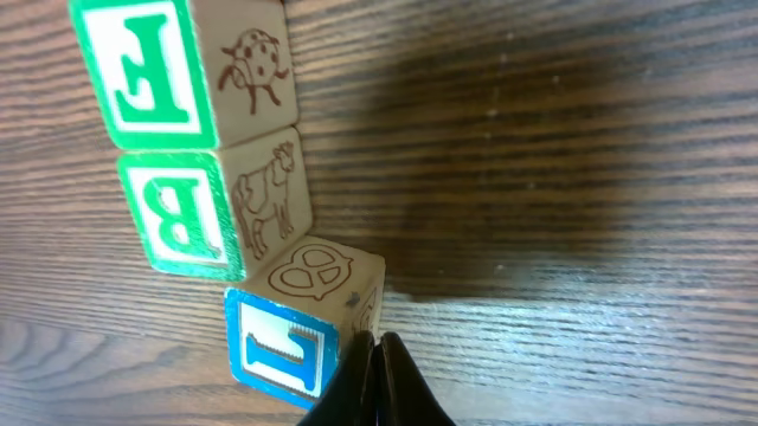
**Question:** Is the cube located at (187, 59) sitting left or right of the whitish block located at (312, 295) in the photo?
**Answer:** left

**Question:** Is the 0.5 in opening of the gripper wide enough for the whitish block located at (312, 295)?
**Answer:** nope

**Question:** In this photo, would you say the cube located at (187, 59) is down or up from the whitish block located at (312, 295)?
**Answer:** up

